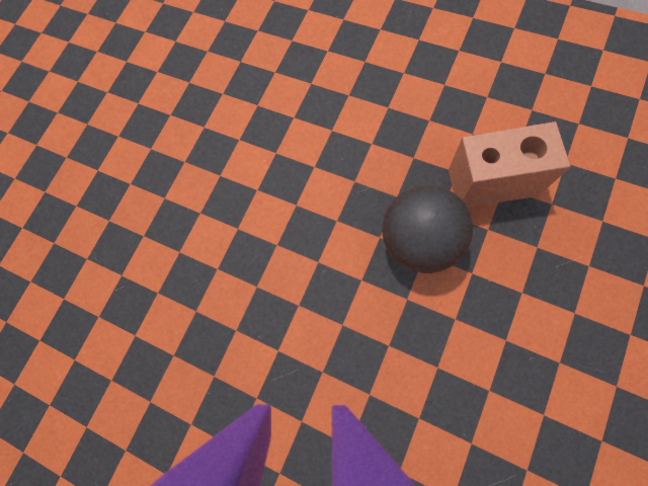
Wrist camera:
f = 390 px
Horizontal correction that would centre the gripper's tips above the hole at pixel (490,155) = 20.2 cm
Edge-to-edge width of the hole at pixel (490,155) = 1.3 cm
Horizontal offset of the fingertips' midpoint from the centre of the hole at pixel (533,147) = 22.5 cm
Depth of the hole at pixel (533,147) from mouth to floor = 1.7 cm
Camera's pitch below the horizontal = 73°
